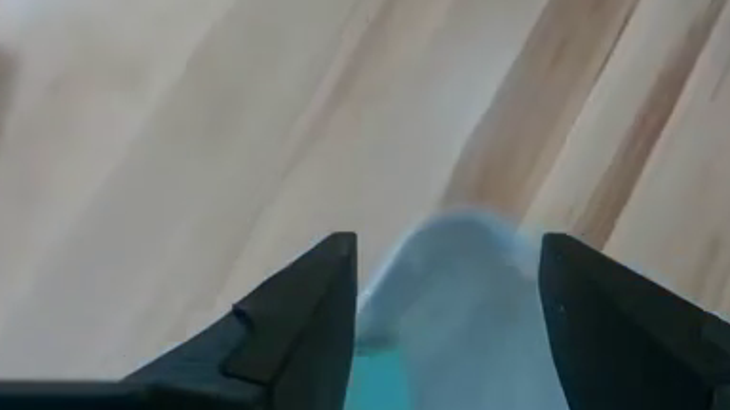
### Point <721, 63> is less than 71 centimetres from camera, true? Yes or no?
Yes.

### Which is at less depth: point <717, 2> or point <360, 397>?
Point <360, 397>.

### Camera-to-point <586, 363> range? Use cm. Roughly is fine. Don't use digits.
Nine centimetres.

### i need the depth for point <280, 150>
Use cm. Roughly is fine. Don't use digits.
Thirty centimetres.

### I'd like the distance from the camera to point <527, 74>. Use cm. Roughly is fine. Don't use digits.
Thirty-one centimetres.

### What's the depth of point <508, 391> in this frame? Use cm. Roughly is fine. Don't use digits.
Thirty centimetres.

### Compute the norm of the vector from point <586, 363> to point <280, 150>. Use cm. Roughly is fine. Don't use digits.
Twenty-three centimetres.

